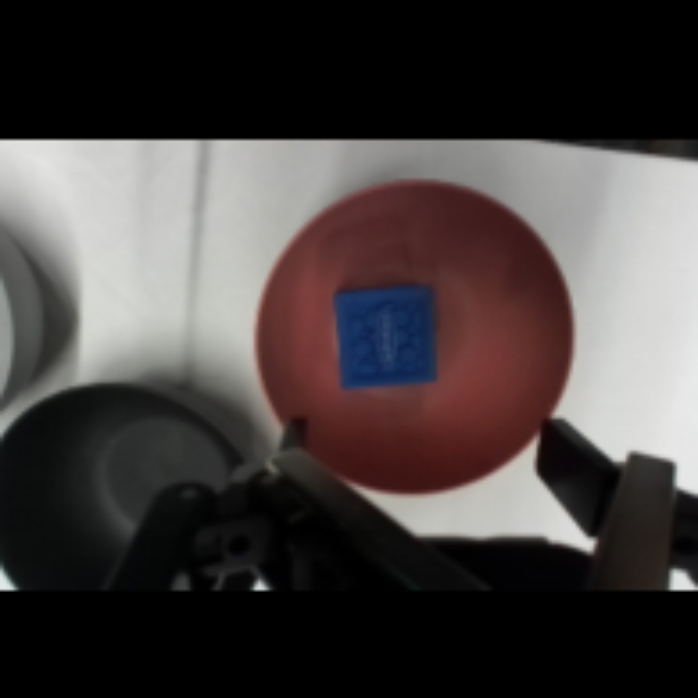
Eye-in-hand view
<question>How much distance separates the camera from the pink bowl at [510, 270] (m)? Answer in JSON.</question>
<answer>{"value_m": 0.259}</answer>
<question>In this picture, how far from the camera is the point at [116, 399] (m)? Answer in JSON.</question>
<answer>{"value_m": 0.274}</answer>
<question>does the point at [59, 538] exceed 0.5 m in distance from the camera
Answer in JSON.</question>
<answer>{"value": false}</answer>
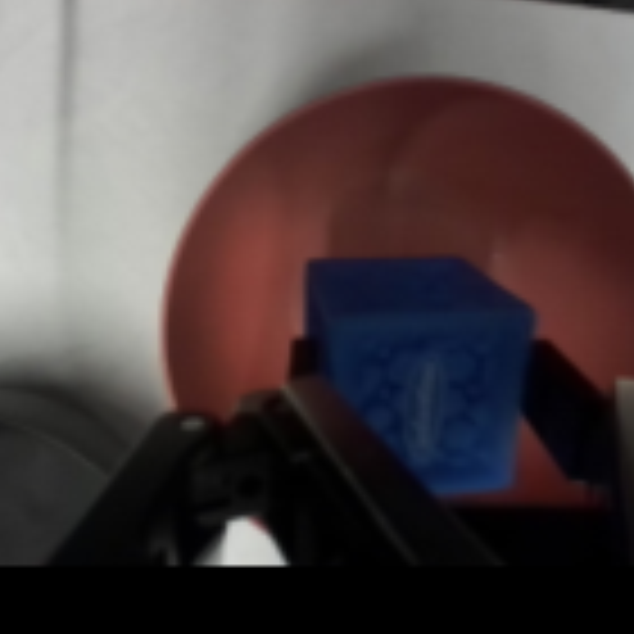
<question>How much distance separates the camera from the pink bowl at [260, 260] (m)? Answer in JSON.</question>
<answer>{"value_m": 0.223}</answer>
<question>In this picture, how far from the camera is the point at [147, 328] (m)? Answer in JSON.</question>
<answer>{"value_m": 0.244}</answer>
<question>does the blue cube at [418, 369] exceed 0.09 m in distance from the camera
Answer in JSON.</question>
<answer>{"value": true}</answer>
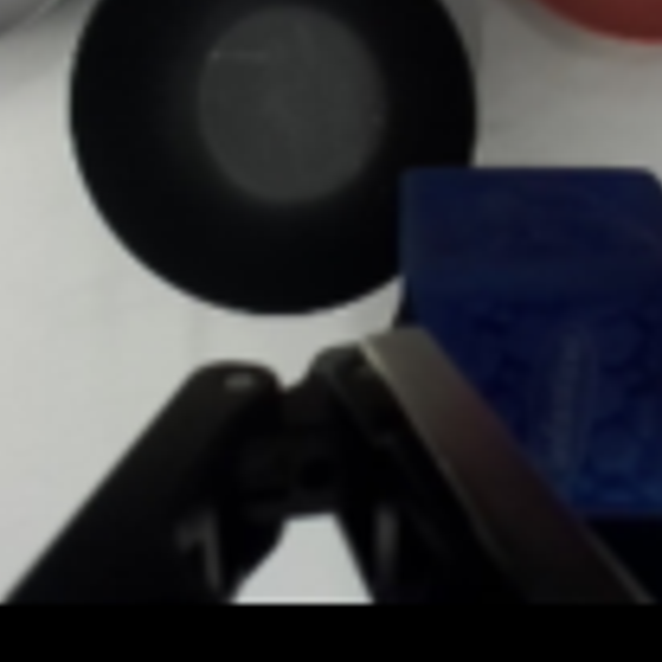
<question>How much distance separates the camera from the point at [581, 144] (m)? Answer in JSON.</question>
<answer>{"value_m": 0.374}</answer>
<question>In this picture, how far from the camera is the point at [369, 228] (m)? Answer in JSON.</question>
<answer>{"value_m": 0.372}</answer>
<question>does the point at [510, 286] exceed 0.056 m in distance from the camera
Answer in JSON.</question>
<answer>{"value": true}</answer>
